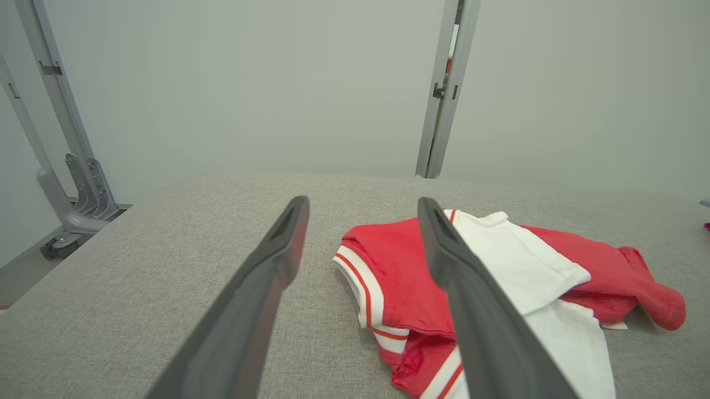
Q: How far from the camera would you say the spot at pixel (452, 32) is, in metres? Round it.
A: 0.64 metres.
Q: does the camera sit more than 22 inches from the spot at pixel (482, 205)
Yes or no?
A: No.
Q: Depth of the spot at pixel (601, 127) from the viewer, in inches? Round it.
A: 29 inches.
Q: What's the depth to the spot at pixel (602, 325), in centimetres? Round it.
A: 23 centimetres.
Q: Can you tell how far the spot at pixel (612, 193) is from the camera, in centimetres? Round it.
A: 50 centimetres.
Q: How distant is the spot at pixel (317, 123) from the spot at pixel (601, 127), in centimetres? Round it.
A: 80 centimetres.
